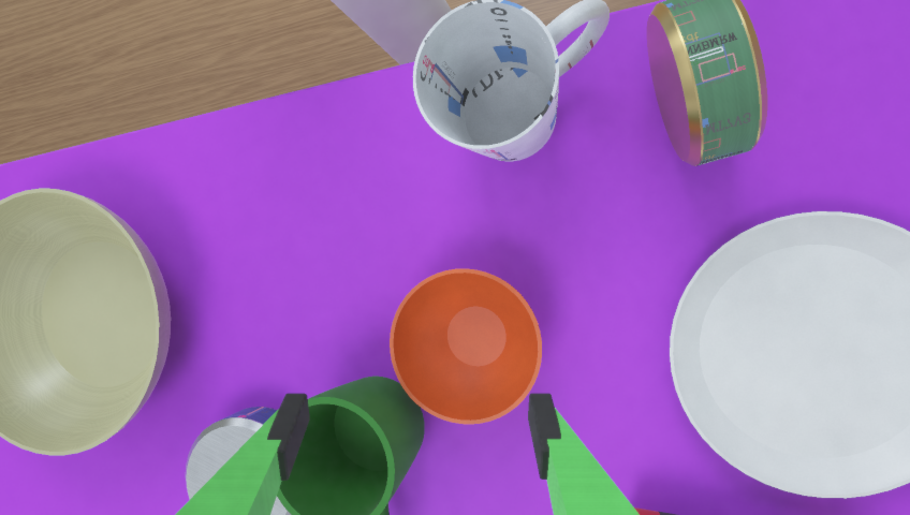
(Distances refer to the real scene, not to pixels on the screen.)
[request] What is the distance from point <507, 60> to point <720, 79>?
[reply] About 13 centimetres
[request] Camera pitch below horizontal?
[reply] About 76 degrees
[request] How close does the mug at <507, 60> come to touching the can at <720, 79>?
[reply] About 2 centimetres
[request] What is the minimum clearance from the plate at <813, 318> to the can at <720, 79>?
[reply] About 4 centimetres
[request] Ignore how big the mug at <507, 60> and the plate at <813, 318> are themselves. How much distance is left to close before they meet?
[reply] About 11 centimetres
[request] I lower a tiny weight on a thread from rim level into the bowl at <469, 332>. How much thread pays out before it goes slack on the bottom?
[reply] About 4 centimetres
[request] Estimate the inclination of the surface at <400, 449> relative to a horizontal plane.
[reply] About 87 degrees
